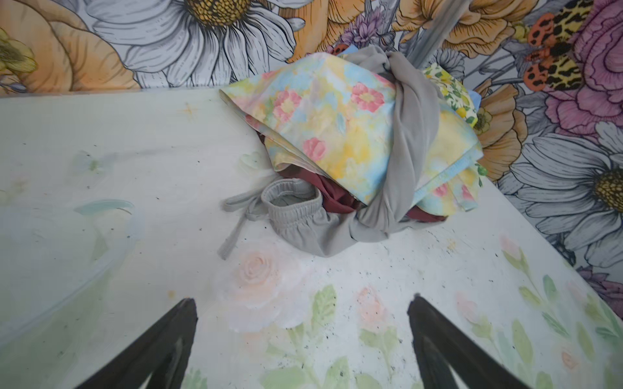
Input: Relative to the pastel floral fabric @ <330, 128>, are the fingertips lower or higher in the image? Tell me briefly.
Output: The fingertips are lower in the image.
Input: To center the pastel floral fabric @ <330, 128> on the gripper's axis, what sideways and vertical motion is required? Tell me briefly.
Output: 3.9 cm to the right and 2.4 cm up, then it's aligned.
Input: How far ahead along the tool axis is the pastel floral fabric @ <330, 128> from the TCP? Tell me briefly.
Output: 22.7 cm along the approach axis.
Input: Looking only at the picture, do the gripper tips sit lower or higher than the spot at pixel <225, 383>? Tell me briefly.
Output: In the picture, the gripper tips appear higher than the spot at pixel <225, 383>.
